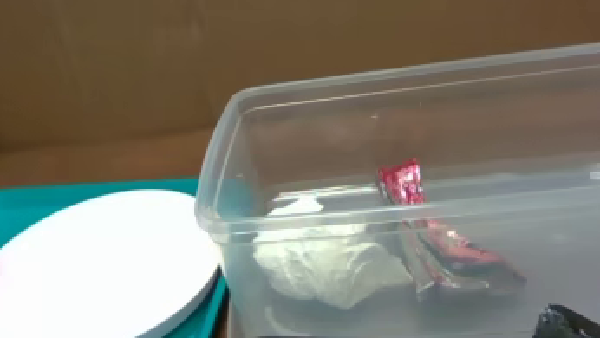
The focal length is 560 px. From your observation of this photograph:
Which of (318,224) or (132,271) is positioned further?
(132,271)

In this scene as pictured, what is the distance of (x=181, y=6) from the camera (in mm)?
577

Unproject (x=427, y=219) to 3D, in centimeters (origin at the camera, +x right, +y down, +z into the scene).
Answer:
(6.0, 2.3, 27.6)

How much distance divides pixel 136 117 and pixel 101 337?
1.121 feet

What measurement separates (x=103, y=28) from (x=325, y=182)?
1.021 feet

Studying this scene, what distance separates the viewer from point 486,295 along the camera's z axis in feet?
0.995

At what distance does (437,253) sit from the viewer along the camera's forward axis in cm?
28.8

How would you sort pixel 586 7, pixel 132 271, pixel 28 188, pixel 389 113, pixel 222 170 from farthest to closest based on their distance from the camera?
pixel 586 7, pixel 28 188, pixel 389 113, pixel 132 271, pixel 222 170

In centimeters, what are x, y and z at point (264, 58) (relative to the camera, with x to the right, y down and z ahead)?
(-3.9, -12.1, 60.5)

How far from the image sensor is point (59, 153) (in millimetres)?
646

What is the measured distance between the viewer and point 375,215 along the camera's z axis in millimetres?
275

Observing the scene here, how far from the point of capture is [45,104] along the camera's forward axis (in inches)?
25.27

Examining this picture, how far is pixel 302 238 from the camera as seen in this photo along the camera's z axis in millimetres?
287

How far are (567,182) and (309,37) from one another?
0.286 m

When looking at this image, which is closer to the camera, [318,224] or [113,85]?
[318,224]

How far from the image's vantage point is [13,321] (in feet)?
1.244

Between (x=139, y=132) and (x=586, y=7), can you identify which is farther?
(x=139, y=132)

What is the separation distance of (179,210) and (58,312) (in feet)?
0.391

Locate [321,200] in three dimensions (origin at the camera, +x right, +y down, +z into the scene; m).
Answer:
(0.017, 0.025, 0.465)

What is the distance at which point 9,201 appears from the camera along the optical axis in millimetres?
530

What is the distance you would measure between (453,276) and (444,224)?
3.6 cm

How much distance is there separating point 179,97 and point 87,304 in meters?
0.301

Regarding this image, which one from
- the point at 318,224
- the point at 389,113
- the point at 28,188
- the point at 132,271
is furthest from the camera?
the point at 28,188
